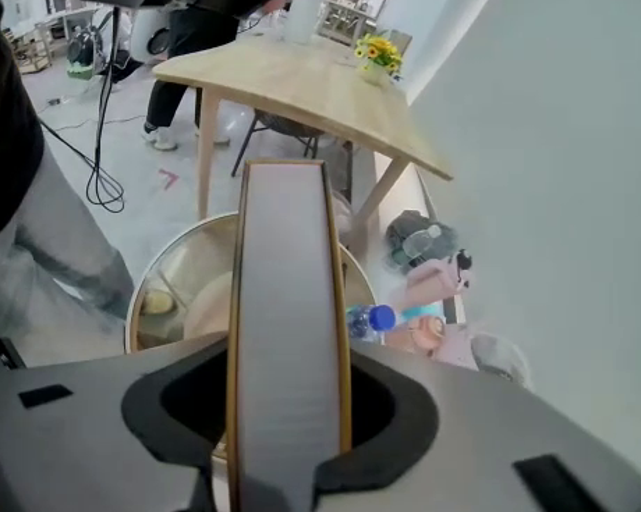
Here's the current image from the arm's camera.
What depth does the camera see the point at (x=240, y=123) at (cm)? 128.5 cm
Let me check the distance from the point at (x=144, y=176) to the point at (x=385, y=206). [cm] 123.6 cm
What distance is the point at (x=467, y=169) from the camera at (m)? 0.703 m
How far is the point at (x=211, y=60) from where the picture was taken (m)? 0.356 m
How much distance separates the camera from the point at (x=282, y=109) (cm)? 37.4 cm
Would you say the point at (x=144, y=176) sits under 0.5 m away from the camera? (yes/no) no
